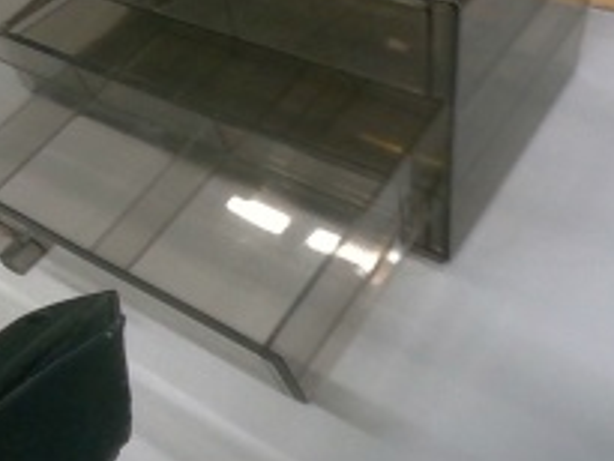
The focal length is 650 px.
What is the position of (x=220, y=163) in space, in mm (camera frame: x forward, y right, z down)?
(280, -35, -28)

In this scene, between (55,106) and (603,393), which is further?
(55,106)

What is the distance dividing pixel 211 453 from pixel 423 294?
9.0cm

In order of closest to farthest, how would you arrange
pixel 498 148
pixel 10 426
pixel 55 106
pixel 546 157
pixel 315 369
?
pixel 10 426
pixel 315 369
pixel 498 148
pixel 546 157
pixel 55 106

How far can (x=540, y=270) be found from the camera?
0.229 metres

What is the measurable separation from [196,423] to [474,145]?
12.8cm

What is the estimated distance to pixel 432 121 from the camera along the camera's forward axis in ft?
0.623

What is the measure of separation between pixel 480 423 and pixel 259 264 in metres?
0.102

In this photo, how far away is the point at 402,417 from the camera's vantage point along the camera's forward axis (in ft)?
0.657

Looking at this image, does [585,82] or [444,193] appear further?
[585,82]

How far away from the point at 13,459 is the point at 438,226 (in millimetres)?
177

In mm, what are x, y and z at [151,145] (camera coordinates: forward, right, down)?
(305, -69, -38)

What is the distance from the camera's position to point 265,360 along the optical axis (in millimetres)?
159

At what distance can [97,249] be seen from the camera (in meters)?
0.268

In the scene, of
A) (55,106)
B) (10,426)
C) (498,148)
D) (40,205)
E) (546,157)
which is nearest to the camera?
(10,426)

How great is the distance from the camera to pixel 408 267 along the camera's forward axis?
239 mm

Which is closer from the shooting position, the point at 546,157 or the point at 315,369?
the point at 315,369

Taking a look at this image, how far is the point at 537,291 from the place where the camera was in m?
0.223

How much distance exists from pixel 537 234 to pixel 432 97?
0.274 feet

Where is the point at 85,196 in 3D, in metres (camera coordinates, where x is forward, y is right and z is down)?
(0.291, -0.093, -0.014)

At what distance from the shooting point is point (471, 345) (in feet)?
0.699

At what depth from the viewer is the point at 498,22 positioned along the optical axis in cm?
18.7

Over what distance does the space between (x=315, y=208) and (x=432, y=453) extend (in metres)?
0.109
